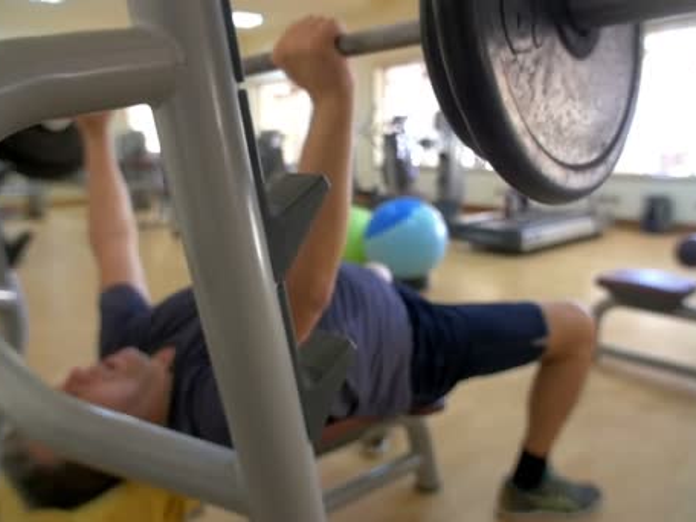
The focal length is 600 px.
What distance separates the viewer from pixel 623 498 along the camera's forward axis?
4.31 ft

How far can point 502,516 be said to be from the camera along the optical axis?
128cm

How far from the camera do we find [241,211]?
37 cm

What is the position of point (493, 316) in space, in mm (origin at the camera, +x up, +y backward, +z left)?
(-97, -1037, -253)

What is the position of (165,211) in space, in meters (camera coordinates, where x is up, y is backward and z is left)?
(0.45, -5.48, 1.67)

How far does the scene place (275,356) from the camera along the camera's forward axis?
393 mm

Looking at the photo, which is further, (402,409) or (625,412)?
(625,412)

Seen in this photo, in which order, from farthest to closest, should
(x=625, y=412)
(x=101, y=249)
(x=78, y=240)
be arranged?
(x=78, y=240) → (x=625, y=412) → (x=101, y=249)

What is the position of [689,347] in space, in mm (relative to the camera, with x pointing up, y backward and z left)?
(-301, -2085, -1188)

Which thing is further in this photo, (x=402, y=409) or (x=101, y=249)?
(x=101, y=249)

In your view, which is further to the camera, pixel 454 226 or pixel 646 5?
pixel 454 226

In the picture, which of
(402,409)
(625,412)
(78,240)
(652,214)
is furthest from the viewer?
(78,240)

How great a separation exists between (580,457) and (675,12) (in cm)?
124

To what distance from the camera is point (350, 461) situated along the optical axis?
61.0 inches

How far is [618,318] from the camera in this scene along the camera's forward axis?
239 centimetres

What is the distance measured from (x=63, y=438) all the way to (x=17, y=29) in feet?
1.31

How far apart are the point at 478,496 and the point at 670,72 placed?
157 cm

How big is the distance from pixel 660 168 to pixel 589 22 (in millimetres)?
3555

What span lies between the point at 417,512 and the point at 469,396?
558 millimetres

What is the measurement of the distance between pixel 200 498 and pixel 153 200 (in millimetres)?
6116

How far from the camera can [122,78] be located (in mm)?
325

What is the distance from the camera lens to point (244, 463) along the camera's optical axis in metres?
0.41

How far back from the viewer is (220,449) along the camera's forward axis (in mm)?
458
